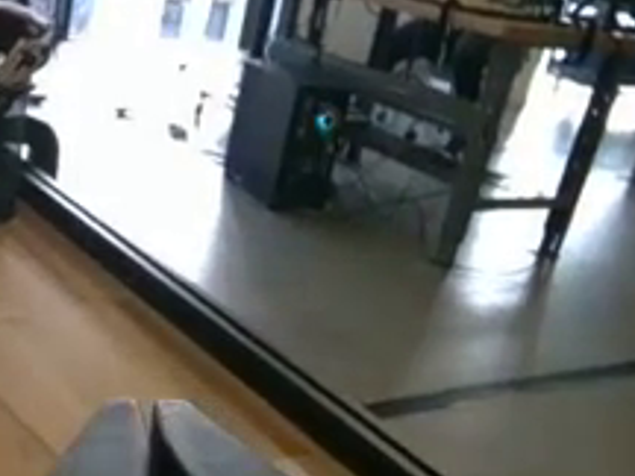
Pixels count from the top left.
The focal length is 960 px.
Can you tell me whether point (436, 242) or point (465, 380) is closer to the camera? Answer in JSON. -> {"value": "point (465, 380)"}
Say the depth of point (386, 251). Answer in metres. Answer in JSON. -> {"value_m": 3.51}
More than 4 m between the camera and point (492, 401)? Answer in JSON. -> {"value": false}
Which would the camera see as farther away: point (316, 48) or point (451, 357)? Answer in JSON. -> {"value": "point (316, 48)"}
